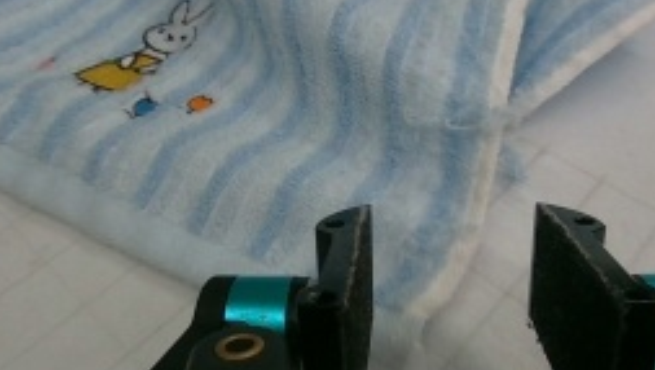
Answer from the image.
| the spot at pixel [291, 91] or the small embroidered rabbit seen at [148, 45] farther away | The small embroidered rabbit seen at [148, 45]. |
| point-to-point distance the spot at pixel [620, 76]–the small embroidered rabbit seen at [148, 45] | 17 centimetres. |
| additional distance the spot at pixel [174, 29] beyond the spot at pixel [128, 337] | 8 centimetres. |
